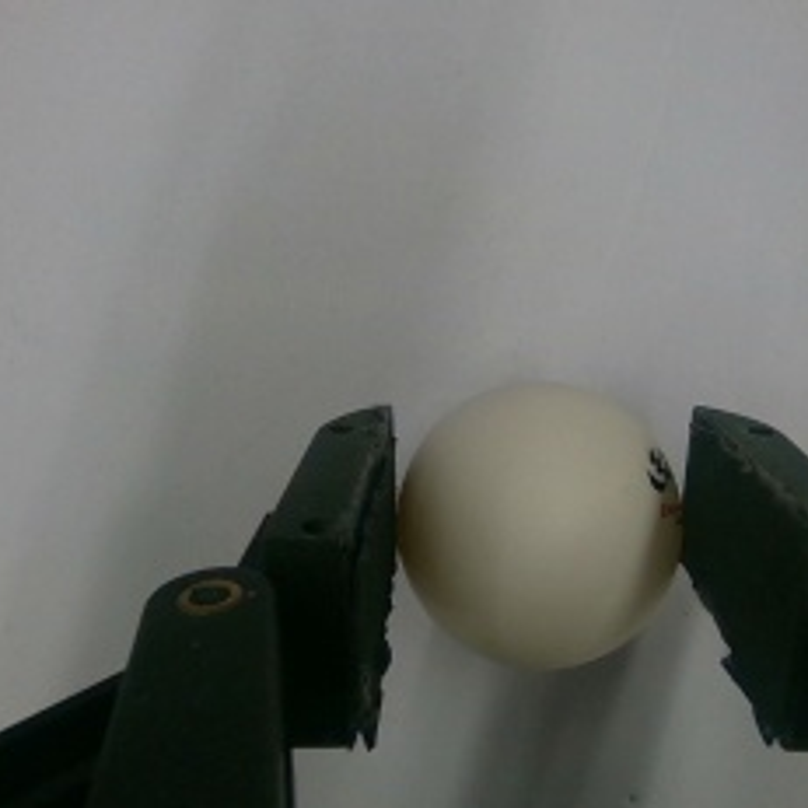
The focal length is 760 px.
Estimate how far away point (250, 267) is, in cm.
15.4
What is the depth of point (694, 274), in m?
0.139
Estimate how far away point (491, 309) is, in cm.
14.5
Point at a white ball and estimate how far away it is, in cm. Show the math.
Pixel: (540, 512)
Opposite edges: (400, 526), (680, 526)
Apparent size = 680 - 400 = 280 px
True size ≈ 3.3 cm
Depth = focal length · true size / apparent size = 760 · 3.3 / 280 = 9.0 cm
